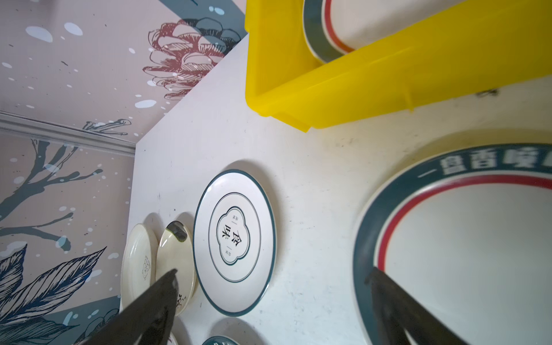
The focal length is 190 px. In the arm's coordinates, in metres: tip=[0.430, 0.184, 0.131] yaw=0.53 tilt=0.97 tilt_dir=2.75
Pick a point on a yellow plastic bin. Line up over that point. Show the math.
Yellow plastic bin: at (481, 46)
Going straight down, the gripper lands at: (350, 254)
Error right in the image ≈ 0.096 m
Error up in the image ≈ 0.107 m
Image right, in the arm's axes = (cos(yaw), sin(yaw)) = (cos(0.53), sin(0.53)) = (0.863, 0.506)
Image up, in the arm's axes = (-sin(yaw), cos(yaw)) = (-0.506, 0.863)
Move = error right × image right + error up × image up = 0.096 × (0.863, 0.506) + 0.107 × (-0.506, 0.863) = (0.029, 0.141) m
Goal = tip + move = (0.430, 0.184) + (0.029, 0.141) = (0.459, 0.325) m
Length of the move = √(0.029² + 0.141²) = 0.144 m
Lined up before the move (within 0.02 m)? 0.144 ≥ 0.02, so no
